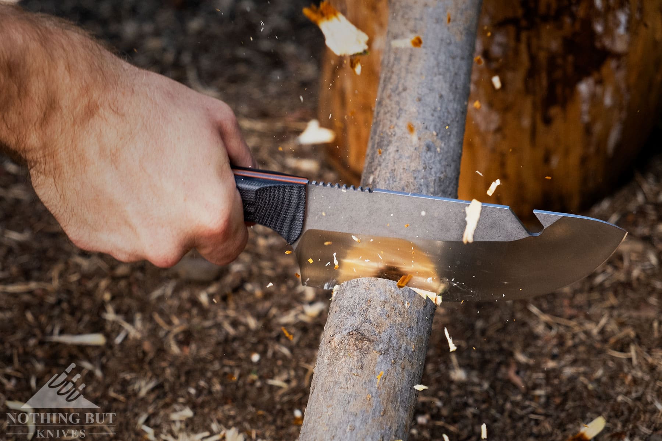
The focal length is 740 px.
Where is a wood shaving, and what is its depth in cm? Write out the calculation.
Location: (79, 339)
Edges: (44, 339), (105, 340)
Size in the image = sqrt((105 - 44)**2 + (340 - 339)**2) = 61 px
Physical size ~ 4.1 cm
Distance = focal length * physical size / size in the image = 740 * 4.1 / 61 = 49.7 cm
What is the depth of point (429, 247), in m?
0.356
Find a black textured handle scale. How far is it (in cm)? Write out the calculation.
Location: (273, 200)
Edges: (233, 167), (302, 226)
Size in the image = sqrt((302 - 233)**2 + (226 - 167)**2) = 91 px
Physical size ~ 4.5 cm
Distance = focal length * physical size / size in the image = 740 * 4.5 / 91 = 36.6 cm
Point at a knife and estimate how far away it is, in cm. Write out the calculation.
Location: (423, 239)
Edges: (245, 212), (605, 260)
Size in the image = sqrt((605 - 245)**2 + (260 - 212)**2) = 363 px
Physical size ~ 17.7 cm
Distance = focal length * physical size / size in the image = 740 * 17.7 / 363 = 36.1 cm
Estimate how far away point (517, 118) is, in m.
0.514
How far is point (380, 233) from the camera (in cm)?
35.6
